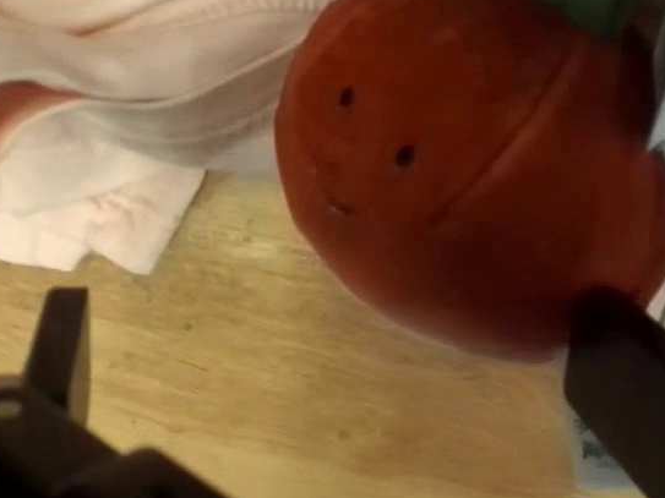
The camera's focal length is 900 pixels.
Question: Work out how far the spot at pixel [429, 237] is from the camera's viewpoint. In inches, please. A rough figure will do.
Answer: 6 inches

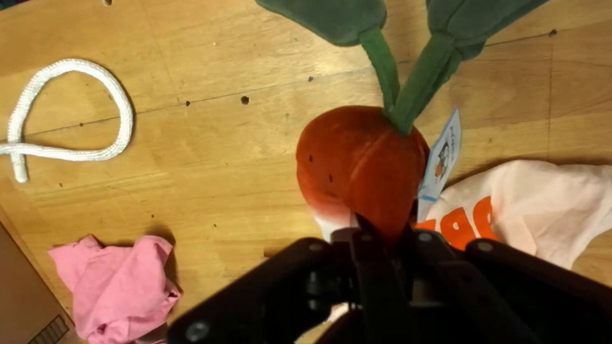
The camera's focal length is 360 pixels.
Question: Work out how far the spot at pixel [469, 84] is from the camera's viewpoint. In inches, please. A rough figure will do.
Answer: 13 inches

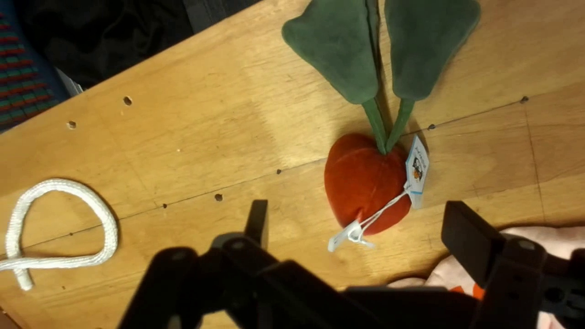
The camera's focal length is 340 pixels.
Question: Work out how far the spot at pixel [192, 270] is from the camera's viewpoint. In inches, please. A rough figure will do.
Answer: 4 inches

